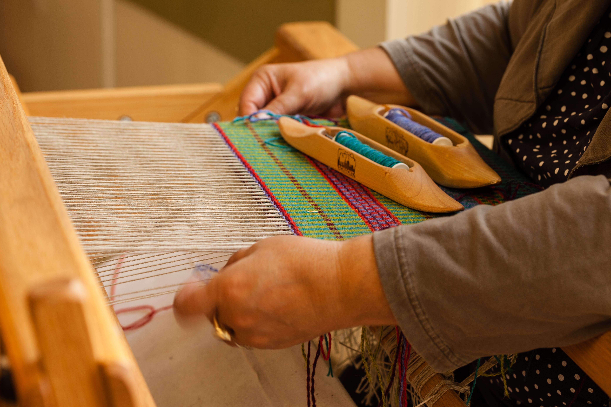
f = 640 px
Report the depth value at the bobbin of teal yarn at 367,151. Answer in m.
0.634 m.
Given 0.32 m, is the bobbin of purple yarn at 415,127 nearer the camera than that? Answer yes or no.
No.
